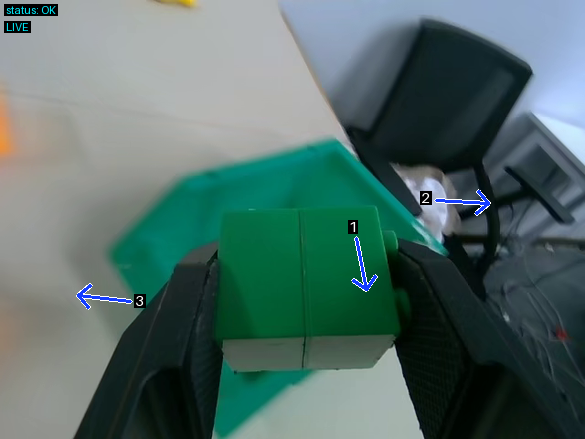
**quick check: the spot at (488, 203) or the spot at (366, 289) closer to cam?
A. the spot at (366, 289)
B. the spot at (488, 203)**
A.

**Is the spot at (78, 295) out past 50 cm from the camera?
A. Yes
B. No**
B.

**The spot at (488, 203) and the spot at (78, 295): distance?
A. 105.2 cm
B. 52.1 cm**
A.

